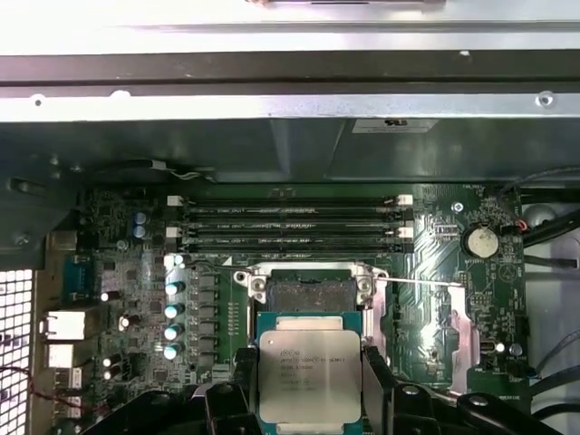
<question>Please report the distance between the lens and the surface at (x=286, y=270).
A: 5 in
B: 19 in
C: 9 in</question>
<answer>C</answer>
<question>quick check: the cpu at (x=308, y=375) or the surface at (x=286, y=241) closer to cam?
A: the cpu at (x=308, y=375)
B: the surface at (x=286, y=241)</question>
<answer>A</answer>
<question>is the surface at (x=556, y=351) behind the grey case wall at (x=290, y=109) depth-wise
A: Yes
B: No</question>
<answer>A</answer>
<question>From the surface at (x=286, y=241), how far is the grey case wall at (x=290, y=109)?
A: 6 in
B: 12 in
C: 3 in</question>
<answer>A</answer>
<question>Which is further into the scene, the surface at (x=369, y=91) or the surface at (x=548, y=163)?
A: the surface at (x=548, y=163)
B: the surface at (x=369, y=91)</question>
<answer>A</answer>
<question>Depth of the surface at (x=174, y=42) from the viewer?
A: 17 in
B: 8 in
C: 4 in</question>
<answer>C</answer>
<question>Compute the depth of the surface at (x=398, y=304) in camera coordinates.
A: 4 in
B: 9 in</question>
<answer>B</answer>
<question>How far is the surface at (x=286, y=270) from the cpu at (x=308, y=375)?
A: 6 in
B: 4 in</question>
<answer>B</answer>
